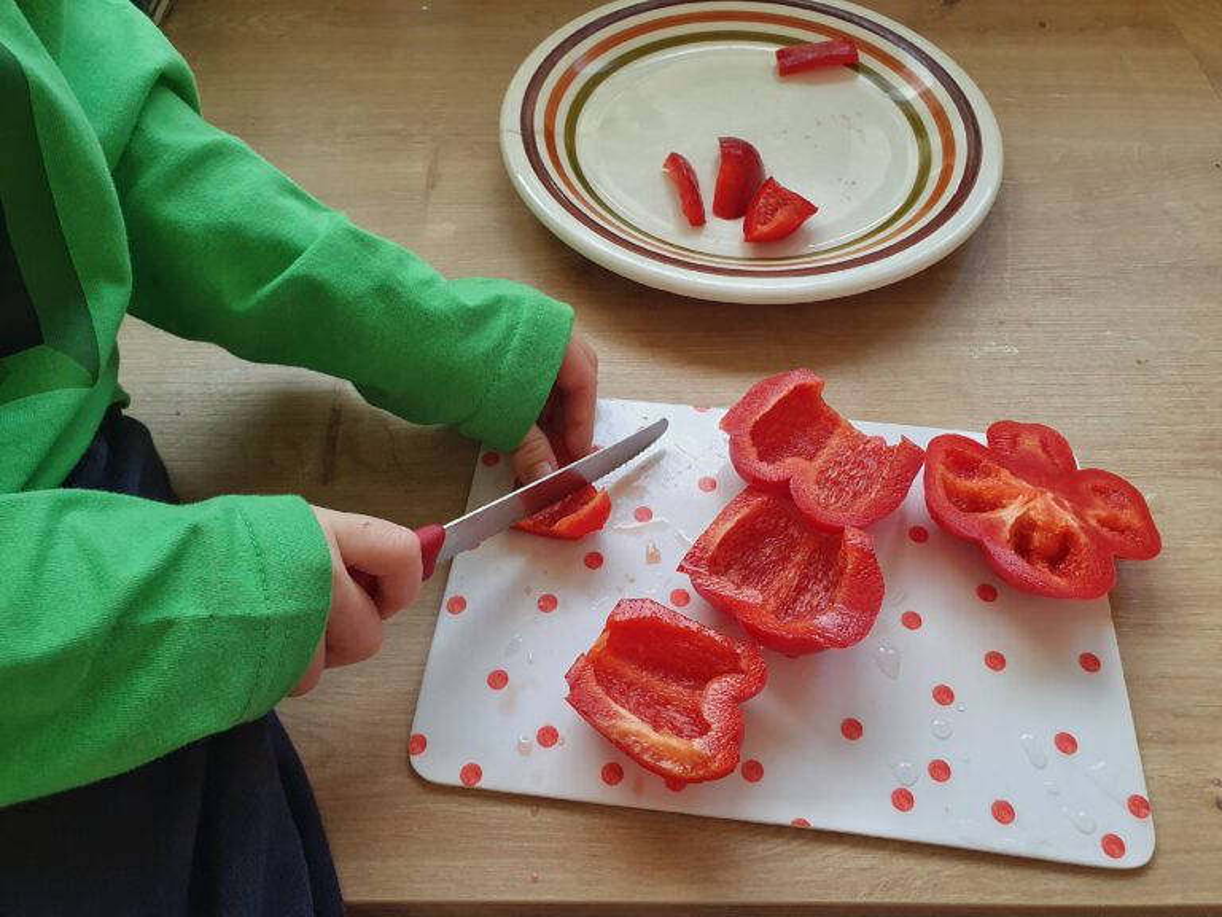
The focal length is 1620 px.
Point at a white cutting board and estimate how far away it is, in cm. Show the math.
Position in the image: (804, 707)
Edges: (447, 605), (1135, 745)
Span in the image = sqrt((1135 - 447)^2 + (745 - 605)^2) = 702 px
Actual span: about 25.1 cm
Distance = focal length * actual span / span in the image = 1620 * 25.1 / 702 = 57.9 cm
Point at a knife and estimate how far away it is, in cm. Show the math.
Position in the image: (527, 499)
Edges: (422, 556), (667, 425)
Span in the image = sqrt((667 - 422)^2 + (556 - 425)^2) = 278 px
Actual span: about 10.4 cm
Distance = focal length * actual span / span in the image = 1620 * 10.4 / 278 = 60.6 cm
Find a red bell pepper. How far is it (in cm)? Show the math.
Position in the image: (1038, 510)
Edges: (926, 456), (1146, 559)
Span in the image = sqrt((1146 - 926)^2 + (559 - 456)^2) = 243 px
Actual span: about 9.3 cm
Distance = focal length * actual span / span in the image = 1620 * 9.3 / 243 = 62.0 cm
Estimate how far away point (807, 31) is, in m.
0.839
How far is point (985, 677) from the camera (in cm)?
58.8
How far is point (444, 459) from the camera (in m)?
0.658
